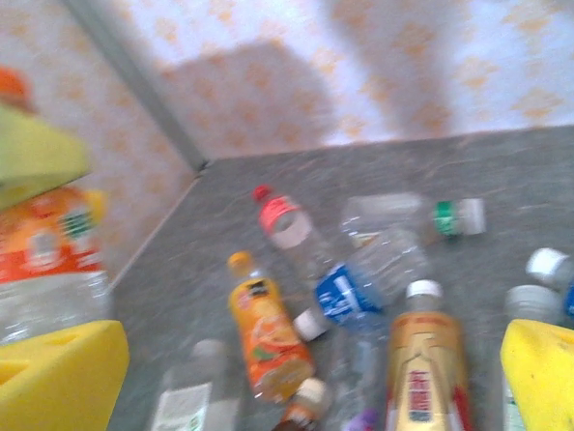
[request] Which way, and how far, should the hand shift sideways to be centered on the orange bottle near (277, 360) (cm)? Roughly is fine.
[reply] left by 3 cm
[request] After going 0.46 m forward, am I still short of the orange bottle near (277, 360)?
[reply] no
